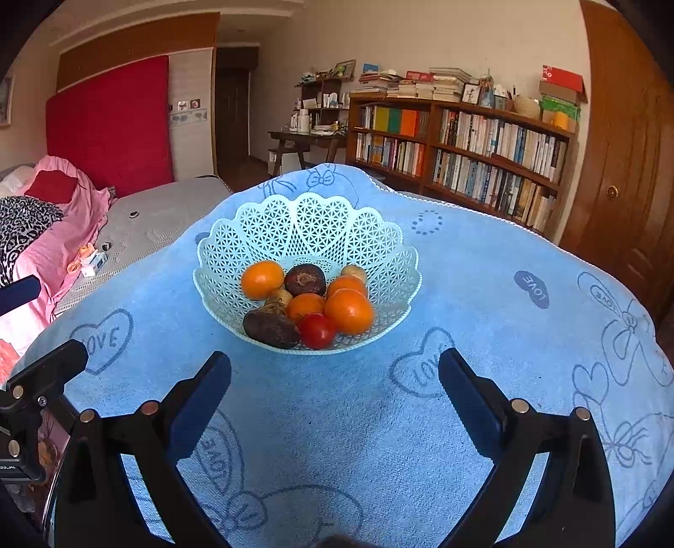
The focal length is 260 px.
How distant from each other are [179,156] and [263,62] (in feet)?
8.484

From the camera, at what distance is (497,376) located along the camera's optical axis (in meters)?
0.194

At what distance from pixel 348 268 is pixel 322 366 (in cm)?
11.0

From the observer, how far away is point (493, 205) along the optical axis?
1.158 metres

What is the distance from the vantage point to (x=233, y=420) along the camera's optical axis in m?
0.160

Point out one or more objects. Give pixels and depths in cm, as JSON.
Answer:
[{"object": "red tomato", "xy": [317, 330], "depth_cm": 19.0}, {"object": "basket", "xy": [261, 236], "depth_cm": 30.3}, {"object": "dark brown fruit", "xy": [271, 329], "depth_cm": 17.2}]

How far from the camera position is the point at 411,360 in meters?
0.212

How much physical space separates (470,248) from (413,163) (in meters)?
1.398

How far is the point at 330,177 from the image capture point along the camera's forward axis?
1.285 feet

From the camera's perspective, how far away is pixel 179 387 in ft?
0.257

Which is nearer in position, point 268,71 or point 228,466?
point 228,466

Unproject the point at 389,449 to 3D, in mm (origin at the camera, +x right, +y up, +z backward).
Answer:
(38, -120, -149)

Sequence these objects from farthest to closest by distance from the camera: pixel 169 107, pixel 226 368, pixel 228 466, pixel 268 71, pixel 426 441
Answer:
pixel 268 71
pixel 169 107
pixel 426 441
pixel 228 466
pixel 226 368

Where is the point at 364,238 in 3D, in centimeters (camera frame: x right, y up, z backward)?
(3.6, 4.8, -31.1)

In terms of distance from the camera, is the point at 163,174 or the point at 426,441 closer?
the point at 426,441

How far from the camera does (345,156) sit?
2.113 metres

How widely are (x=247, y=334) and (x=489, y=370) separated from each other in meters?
0.214

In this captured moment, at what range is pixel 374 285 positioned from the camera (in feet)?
0.915
